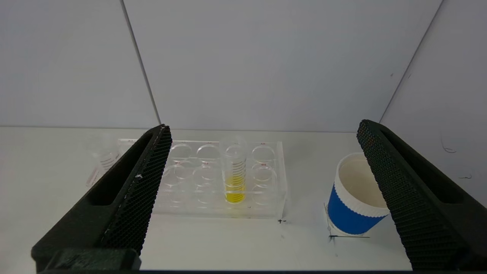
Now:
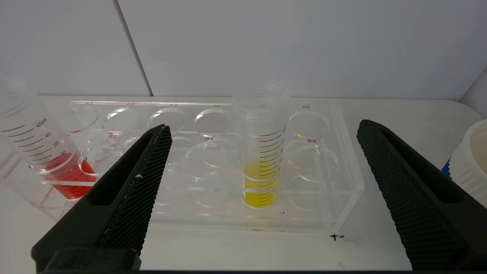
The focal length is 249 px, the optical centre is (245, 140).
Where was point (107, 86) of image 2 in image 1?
[132, 122]
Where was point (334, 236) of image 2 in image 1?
[280, 221]
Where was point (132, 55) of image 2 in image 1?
[153, 103]
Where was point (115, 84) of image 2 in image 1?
[138, 121]
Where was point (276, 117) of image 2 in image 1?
[240, 155]
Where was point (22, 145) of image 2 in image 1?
[109, 167]
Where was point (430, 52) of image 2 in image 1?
[347, 106]
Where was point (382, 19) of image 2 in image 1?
[313, 87]
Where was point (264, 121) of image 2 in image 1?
[234, 157]
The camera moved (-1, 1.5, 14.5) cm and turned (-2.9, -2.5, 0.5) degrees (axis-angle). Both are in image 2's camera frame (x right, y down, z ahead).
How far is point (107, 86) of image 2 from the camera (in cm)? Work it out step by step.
In image 1: (132, 122)
Lens distortion: small
Without the rotation = (132, 122) rotated by (2.9, 2.5, -0.5) degrees = (144, 111)
Disparity in x = 144 − 107 = 37 px
Pixels from centre = 144 − 245 = -101 px
Depth = (focal length × move right − pixels from centre × move ahead) ÷ disparity = (249 × (-1) − (-101) × 14.5) ÷ 37 = (-249 − (-1464.5)) ÷ 37 = 1215.5 ÷ 37 = 32.9 cm
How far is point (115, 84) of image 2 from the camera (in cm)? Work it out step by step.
In image 1: (138, 121)
Lens distortion: small
Without the rotation = (138, 121) rotated by (2.9, 2.5, -0.5) degrees = (150, 110)
Disparity in x = 150 − 115 = 35 px
Pixels from centre = 150 − 245 = -95 px
Depth = (focal length × move right − pixels from centre × move ahead) ÷ disparity = (249 × (-1) − (-95) × 14.5) ÷ 35 = (-249 − (-1377.5)) ÷ 35 = 1128.5 ÷ 35 = 32.2 cm
